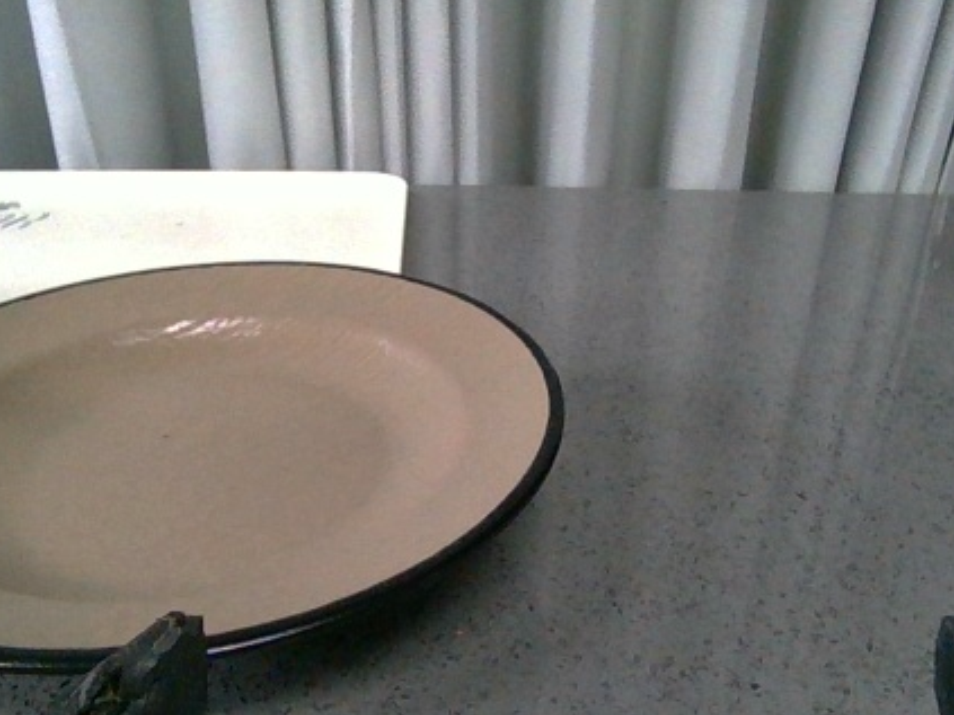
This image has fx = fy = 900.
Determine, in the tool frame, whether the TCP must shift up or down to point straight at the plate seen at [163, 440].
The gripper should go down.

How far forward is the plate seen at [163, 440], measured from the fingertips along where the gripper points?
The plate seen at [163, 440] is 19.4 centimetres ahead.

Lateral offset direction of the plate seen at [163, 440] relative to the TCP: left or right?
Left for the plate seen at [163, 440].

